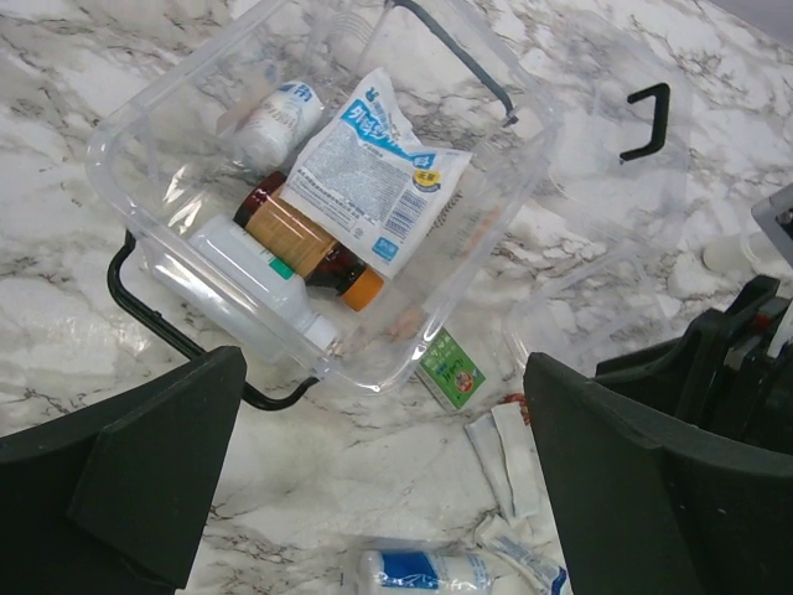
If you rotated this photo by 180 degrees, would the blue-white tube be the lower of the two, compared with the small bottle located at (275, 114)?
no
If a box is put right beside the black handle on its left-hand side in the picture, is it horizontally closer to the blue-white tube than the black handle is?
no
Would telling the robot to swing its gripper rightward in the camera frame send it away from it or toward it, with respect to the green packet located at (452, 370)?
toward it
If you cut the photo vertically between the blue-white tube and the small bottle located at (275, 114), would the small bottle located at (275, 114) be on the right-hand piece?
no
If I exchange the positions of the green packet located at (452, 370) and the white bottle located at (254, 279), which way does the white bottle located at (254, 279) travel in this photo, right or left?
right
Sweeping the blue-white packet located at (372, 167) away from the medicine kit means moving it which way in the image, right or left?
right
